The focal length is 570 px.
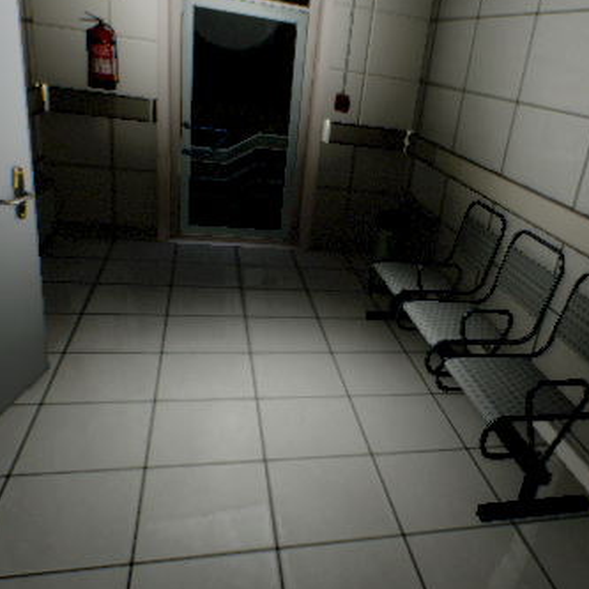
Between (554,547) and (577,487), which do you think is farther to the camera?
(577,487)

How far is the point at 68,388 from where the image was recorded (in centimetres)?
304

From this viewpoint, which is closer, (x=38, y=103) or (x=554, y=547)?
(x=554, y=547)

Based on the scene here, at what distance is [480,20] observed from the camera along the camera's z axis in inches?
149

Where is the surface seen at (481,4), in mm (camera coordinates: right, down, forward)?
(1314, -2003, 3766)

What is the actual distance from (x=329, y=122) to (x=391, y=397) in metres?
2.74

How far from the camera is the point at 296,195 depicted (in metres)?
5.32

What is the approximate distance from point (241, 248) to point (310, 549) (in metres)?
3.44

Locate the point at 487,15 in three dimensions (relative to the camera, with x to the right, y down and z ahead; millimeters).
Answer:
(1323, -1892, 3685)

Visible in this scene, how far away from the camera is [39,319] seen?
2968 mm

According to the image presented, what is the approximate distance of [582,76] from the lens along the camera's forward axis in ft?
8.70

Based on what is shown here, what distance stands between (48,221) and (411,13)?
3.31 meters

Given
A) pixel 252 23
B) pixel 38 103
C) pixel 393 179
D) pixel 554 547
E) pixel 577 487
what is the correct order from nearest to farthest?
pixel 554 547 < pixel 577 487 < pixel 38 103 < pixel 252 23 < pixel 393 179

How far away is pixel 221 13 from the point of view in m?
4.71

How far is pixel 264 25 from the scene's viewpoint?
4770mm

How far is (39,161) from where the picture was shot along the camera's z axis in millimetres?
4749

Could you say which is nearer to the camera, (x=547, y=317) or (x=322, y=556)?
(x=322, y=556)

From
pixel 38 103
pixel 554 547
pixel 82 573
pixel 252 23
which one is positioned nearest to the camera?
pixel 82 573

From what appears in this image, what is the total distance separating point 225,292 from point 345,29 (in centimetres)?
240

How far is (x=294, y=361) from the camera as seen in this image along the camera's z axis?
3.44 m

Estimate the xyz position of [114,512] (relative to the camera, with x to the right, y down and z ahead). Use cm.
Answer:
(-66, 83, 228)

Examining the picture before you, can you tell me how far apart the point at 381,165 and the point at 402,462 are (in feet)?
10.7

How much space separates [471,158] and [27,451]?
3132 mm
